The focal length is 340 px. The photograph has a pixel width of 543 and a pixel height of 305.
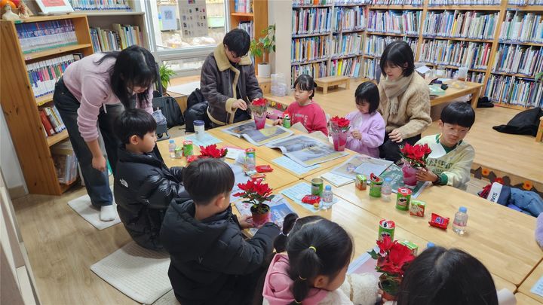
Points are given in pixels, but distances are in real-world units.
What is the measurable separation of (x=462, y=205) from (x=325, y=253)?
0.99 m

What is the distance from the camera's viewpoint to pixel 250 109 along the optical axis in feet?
8.99

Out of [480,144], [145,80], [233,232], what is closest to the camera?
[233,232]

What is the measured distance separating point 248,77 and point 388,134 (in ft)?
4.06

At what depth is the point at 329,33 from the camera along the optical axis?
5.34 metres

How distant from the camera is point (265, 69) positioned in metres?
5.10

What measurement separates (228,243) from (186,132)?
2595 mm

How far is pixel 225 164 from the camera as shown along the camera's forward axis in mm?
1334

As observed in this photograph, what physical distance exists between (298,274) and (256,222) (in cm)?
53

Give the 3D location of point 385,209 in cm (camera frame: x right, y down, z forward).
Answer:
(52, 26, 156)

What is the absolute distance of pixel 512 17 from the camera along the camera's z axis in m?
4.38

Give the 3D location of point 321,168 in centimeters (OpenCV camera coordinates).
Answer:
(29, 9, 196)

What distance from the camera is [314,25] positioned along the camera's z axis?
5.08 m

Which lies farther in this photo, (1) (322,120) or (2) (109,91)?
(1) (322,120)

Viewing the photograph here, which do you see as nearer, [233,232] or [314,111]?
[233,232]

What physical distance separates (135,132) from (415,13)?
5.03 meters

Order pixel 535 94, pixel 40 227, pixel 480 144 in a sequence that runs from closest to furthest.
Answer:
pixel 40 227 → pixel 480 144 → pixel 535 94

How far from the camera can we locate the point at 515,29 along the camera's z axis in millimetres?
4320

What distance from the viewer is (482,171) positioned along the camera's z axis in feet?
10.2

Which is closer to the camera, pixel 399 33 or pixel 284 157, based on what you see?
pixel 284 157

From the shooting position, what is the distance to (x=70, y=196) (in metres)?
2.93

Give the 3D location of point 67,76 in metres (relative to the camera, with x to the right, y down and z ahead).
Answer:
(-1.30, -0.48, 2.16)

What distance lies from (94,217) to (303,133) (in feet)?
5.62
